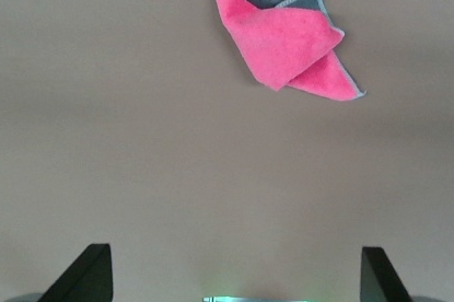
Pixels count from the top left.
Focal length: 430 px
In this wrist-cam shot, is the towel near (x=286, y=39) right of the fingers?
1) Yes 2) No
1) Yes
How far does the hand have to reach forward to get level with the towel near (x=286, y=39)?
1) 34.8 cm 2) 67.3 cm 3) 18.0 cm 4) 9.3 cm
1) 34.8 cm
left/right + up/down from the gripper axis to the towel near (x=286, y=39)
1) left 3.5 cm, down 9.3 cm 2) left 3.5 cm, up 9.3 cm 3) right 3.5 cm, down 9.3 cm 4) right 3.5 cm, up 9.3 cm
4) right 3.5 cm, up 9.3 cm
